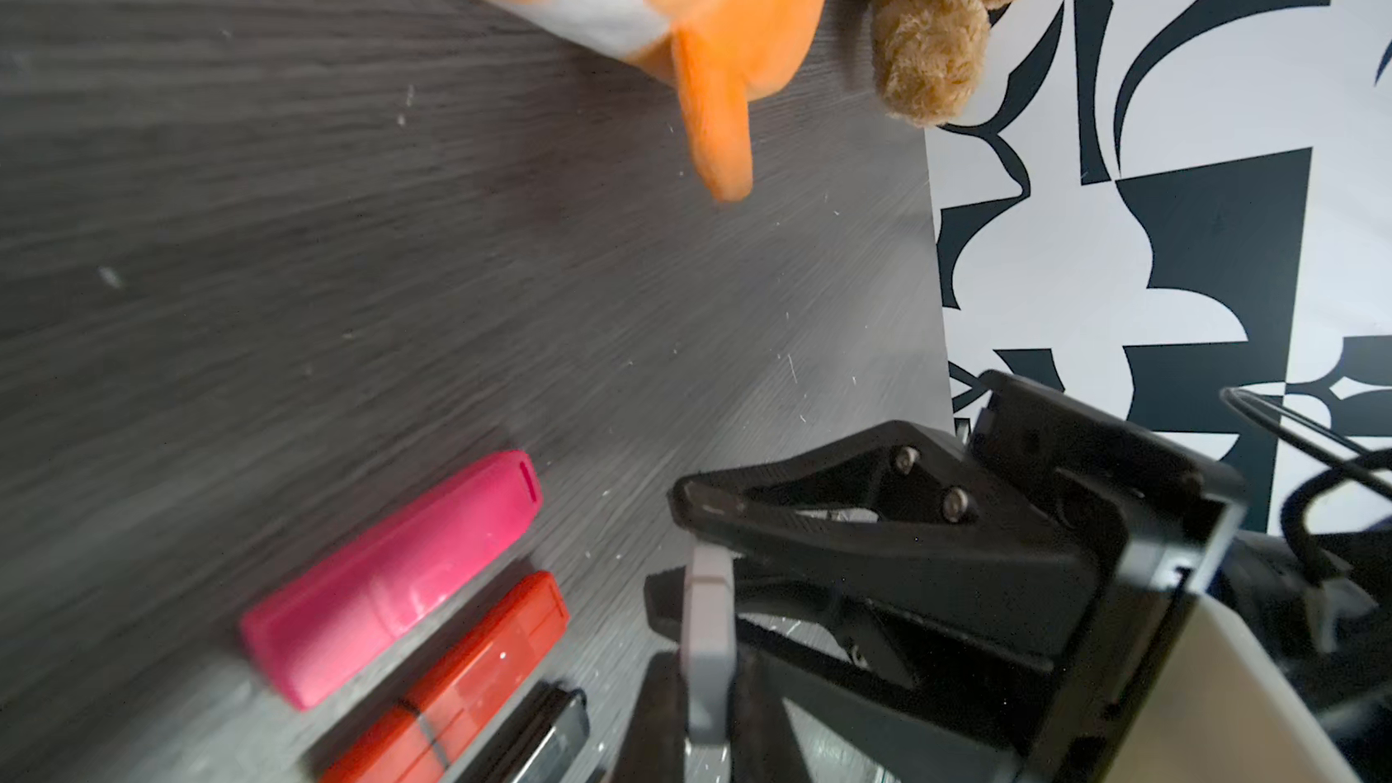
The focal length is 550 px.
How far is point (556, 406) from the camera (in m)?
0.15
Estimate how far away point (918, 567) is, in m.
0.11
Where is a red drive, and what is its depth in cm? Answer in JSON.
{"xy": [384, 774], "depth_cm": 10.2}
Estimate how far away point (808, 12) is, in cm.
15.8
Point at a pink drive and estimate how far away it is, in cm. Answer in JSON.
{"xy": [329, 623], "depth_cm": 9.5}
